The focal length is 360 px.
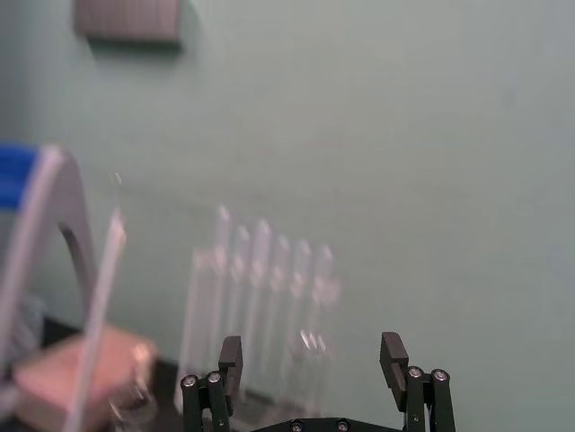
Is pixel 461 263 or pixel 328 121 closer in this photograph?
pixel 461 263

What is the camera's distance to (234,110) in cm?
70.1

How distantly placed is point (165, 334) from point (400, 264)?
1.812 ft

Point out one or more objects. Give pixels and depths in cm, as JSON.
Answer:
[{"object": "blurred rod", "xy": [99, 306], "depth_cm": 20.6}]

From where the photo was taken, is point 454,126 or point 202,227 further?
point 202,227

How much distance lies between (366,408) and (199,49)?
779 millimetres

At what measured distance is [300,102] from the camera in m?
0.660

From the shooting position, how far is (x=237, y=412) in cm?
41.2

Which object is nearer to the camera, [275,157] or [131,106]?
[275,157]

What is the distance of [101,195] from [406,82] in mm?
704

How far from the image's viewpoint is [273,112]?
2.225ft

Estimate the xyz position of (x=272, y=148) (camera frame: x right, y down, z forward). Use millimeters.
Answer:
(-36, -143, 688)

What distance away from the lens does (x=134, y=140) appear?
780mm

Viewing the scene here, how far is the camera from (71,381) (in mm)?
353

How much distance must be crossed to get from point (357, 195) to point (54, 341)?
20.79 inches

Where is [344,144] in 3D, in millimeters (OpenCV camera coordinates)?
(97, -141, 645)

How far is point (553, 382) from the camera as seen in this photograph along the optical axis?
1.888ft

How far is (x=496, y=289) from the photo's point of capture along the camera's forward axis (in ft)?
1.923
